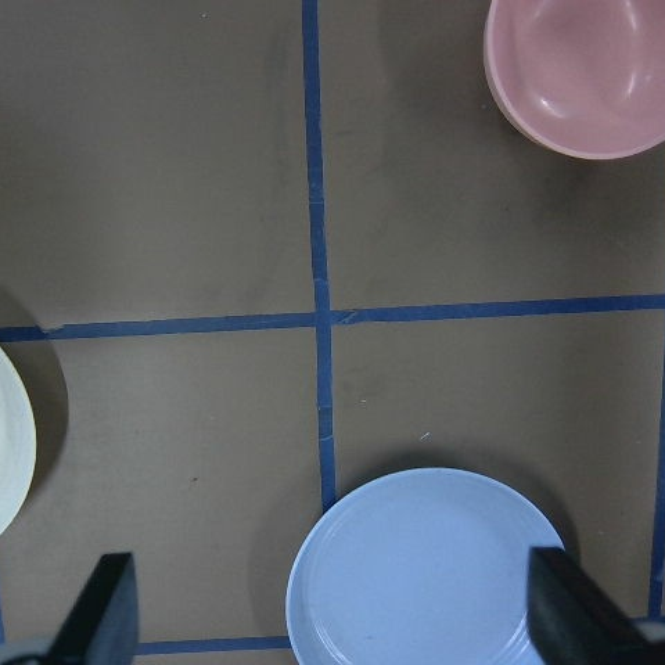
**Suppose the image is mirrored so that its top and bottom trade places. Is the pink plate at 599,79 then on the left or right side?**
Right.

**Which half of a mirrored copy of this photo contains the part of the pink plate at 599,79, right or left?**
Left.

